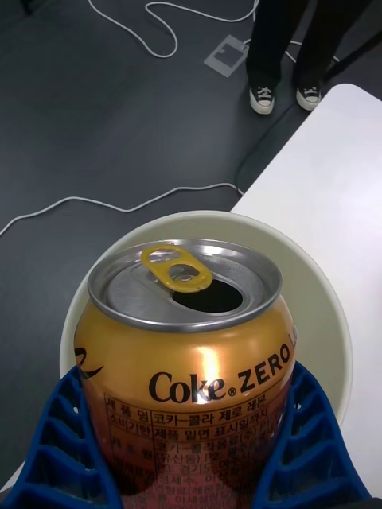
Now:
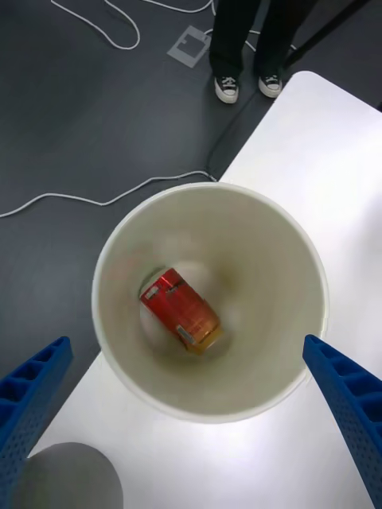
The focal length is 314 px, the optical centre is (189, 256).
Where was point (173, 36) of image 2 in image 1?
[211, 45]
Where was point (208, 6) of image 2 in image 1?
[250, 16]
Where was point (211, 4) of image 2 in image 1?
[252, 13]
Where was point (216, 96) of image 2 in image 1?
[250, 107]
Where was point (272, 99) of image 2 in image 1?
[309, 111]
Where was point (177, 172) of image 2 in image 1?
[204, 183]
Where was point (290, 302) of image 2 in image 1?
[305, 358]
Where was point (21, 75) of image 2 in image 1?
[58, 80]
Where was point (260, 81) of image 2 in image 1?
[298, 93]
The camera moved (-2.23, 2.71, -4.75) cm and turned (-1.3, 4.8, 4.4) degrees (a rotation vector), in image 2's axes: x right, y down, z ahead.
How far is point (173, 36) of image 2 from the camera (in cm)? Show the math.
Same point in image 1: (211, 45)
Lens distortion: small
With the camera's turn undone = (211, 45) rotated by (1.3, -4.8, -4.4) degrees = (168, 34)
Shift in x = 168 − 173 = -5 px, too small to triangulate
Depth ≈ 165.0 cm
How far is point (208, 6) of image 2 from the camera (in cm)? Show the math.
Same point in image 1: (250, 16)
Lens distortion: small
With the camera's turn undone = (250, 16) rotated by (1.3, -4.8, -4.4) degrees = (205, 4)
Shift in x = 205 − 208 = -3 px, too small to triangulate
Depth ≈ 173.2 cm
